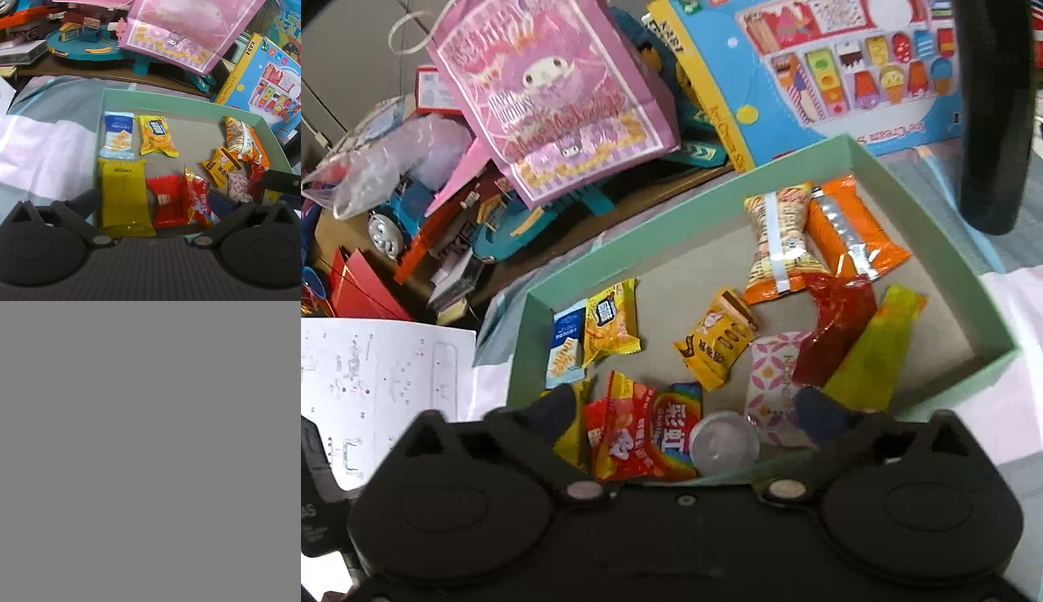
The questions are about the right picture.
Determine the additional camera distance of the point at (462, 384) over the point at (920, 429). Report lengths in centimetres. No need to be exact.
Approximately 40 cm.
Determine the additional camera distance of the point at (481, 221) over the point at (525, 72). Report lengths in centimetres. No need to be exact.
Approximately 27 cm.
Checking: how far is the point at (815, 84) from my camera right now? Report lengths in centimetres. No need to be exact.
I'd estimate 26 cm.
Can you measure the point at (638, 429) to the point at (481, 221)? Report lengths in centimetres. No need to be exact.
About 49 cm, straight-line.
